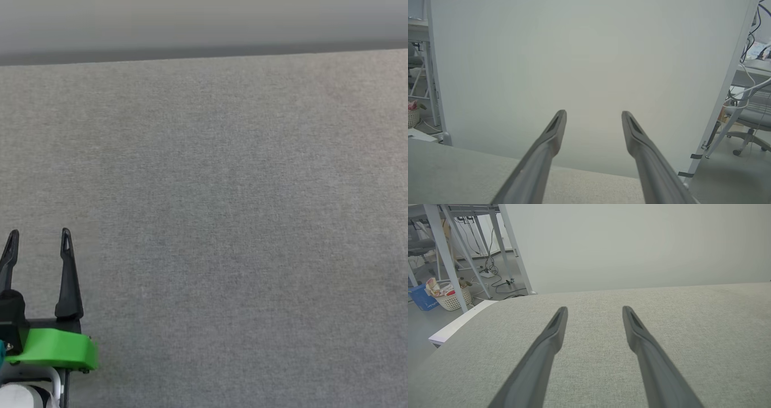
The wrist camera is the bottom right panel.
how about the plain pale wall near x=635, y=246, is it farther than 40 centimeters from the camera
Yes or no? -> Yes.
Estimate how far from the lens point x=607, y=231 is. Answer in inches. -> 20.7 inches.
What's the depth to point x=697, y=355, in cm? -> 20.5 centimeters.
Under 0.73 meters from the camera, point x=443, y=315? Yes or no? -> No.
